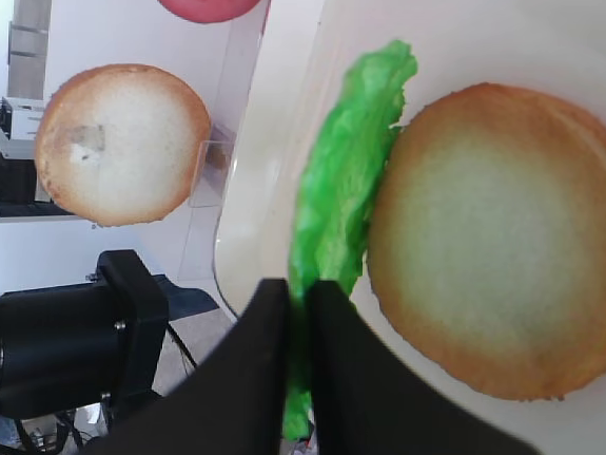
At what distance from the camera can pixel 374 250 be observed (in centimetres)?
20.1

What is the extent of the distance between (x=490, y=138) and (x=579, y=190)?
0.03 meters

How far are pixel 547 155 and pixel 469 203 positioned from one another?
1.11 inches

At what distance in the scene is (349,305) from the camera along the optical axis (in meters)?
0.10

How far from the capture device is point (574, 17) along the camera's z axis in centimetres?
15.4

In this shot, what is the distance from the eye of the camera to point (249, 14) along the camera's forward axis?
28.7 cm

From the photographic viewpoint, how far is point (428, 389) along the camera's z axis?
2.96 inches

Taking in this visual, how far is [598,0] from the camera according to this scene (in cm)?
14.9

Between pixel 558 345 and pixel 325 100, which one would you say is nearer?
pixel 558 345

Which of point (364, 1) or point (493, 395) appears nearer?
point (493, 395)

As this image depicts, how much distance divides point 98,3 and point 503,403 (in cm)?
47.9

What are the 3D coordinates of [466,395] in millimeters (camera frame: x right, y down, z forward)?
(60, 61, 192)

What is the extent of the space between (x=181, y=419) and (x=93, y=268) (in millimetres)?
994

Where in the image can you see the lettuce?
(345, 193)

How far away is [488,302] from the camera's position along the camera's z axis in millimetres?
164

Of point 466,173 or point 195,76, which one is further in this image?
point 195,76

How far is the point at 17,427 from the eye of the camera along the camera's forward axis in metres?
0.42

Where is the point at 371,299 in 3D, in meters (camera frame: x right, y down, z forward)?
(0.030, 0.031, 0.226)
